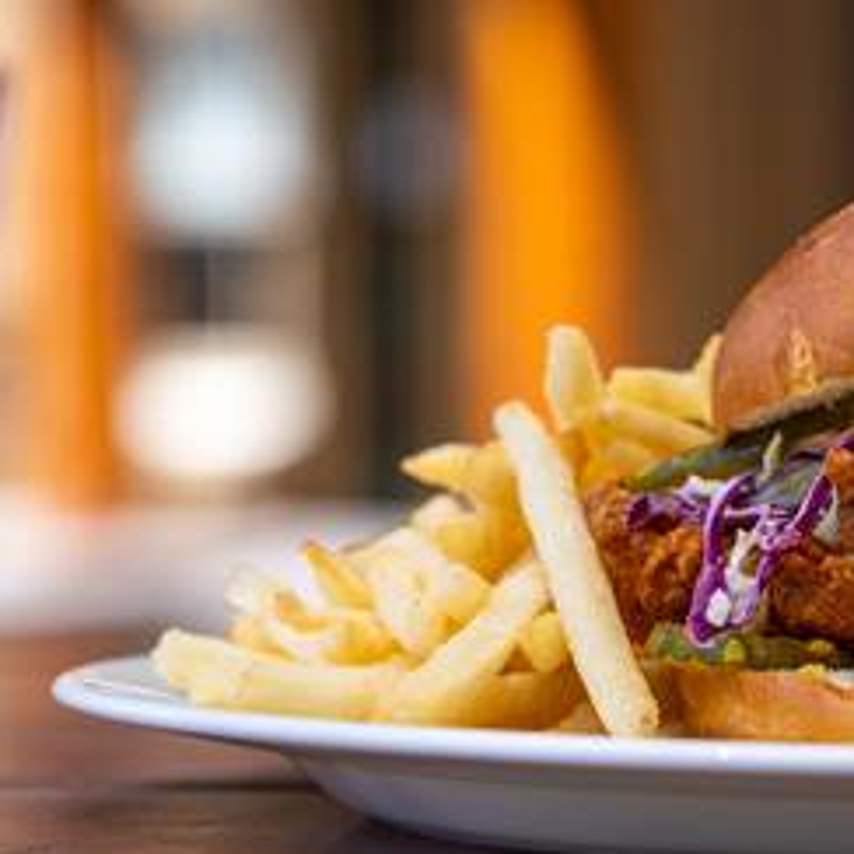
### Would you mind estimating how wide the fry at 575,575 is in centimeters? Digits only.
0.9

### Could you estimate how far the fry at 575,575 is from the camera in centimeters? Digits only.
82.2

